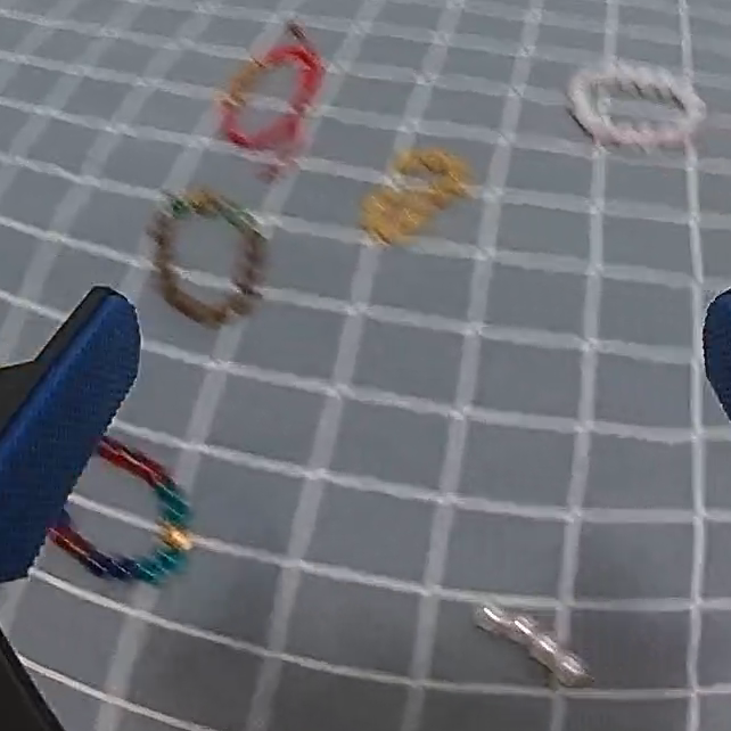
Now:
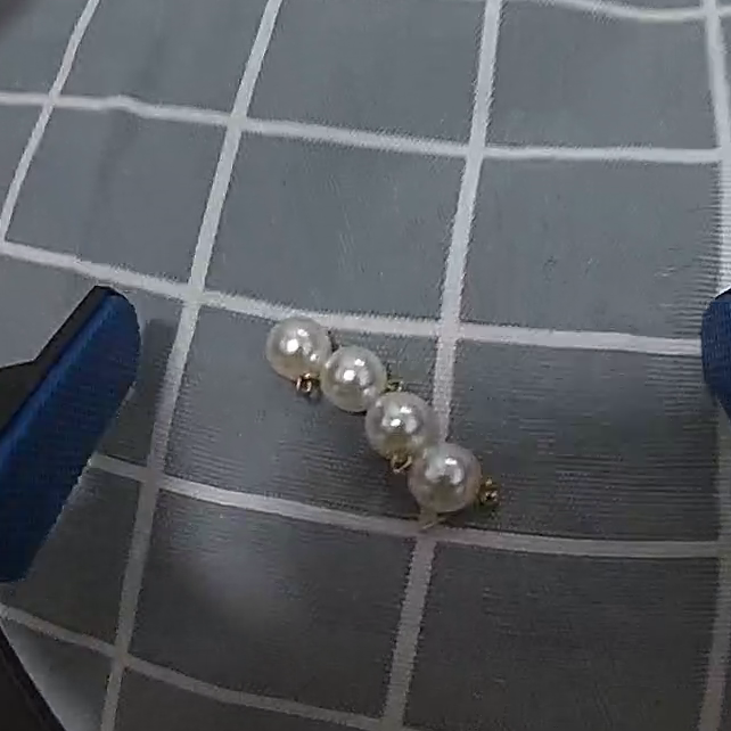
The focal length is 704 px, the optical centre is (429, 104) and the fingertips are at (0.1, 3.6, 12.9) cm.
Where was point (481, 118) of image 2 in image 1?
[579, 499]
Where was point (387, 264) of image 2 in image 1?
[533, 573]
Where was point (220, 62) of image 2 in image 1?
[428, 459]
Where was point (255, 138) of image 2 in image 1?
[460, 510]
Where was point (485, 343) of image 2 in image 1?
[588, 609]
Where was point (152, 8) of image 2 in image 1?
[379, 418]
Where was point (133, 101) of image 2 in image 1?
[377, 481]
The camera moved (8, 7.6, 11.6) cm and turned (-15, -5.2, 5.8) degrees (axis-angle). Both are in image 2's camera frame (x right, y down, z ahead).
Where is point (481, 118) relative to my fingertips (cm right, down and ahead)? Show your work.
Same point in image 1: (579, 499)
Lens distortion: too large to triangulate
Depth by eye ≈ 13.9 cm
Right of the camera = (x - centre x) × depth / focal length = (481 - 429) × 13.9 / 704 = 1.0 cm
Down from the camera = (y - centre y) × depth / focal length = (118 - 104) × 13.9 / 704 = 0.3 cm
From the fingertips = (right, down, depth) - fingertips = (1.0, 0.3, 13.9) - (0.1, 3.6, 12.9) = (0.9, -3.3, 1.0) cm
If I closed now, would that point be between the fingertips? no
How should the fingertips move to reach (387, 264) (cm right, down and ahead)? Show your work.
Same point in image 1: (533, 573)
Lens distortion: too large to triangulate
Depth by eye ≈ 12.6 cm
Right of the camera = (x - centre x) × depth / focal length = (387 - 429) × 12.6 / 704 = -0.8 cm
Down from the camera = (y - centre y) × depth / focal length = (264 - 104) × 12.6 / 704 = 2.9 cm
From the fingertips = (right, down, depth) - fingertips = (-0.8, 2.9, 12.6) - (0.1, 3.6, 12.9) = (-0.9, -0.7, -0.3) cm
If I closed now, would that point be between the fingertips? yes
